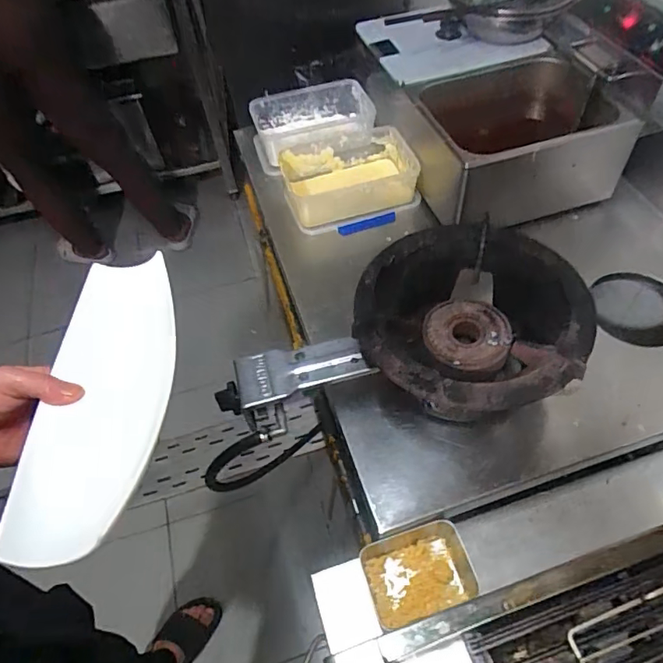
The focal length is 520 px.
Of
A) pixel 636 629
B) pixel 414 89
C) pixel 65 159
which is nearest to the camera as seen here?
pixel 636 629

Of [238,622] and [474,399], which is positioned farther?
[238,622]

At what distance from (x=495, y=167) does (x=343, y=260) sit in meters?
0.338

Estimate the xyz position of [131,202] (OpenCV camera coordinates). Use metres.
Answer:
(-0.743, -0.479, 1.969)

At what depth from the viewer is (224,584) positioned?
1306mm

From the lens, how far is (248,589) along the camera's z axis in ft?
4.232

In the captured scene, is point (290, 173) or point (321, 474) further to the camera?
point (321, 474)

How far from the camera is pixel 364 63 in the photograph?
1859 mm

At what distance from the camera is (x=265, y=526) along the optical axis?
1.379 metres

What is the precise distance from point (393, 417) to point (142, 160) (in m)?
1.580

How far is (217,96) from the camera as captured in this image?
1879mm

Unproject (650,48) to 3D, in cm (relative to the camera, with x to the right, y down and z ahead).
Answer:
(52.2, -46.0, 84.8)

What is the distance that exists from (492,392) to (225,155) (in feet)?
5.720

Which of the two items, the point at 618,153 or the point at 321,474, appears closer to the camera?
the point at 618,153

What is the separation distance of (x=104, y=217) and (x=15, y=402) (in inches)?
69.15

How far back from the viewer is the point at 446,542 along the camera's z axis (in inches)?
27.83

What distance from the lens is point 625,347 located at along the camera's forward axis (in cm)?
78.2

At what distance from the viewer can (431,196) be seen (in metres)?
1.040

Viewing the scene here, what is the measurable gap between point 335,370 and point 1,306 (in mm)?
1965

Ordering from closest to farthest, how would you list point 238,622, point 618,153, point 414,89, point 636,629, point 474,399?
point 636,629 < point 474,399 < point 618,153 < point 414,89 < point 238,622

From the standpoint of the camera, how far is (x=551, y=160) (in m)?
0.868

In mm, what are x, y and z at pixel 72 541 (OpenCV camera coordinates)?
(-156, 127, 312)

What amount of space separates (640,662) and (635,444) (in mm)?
368
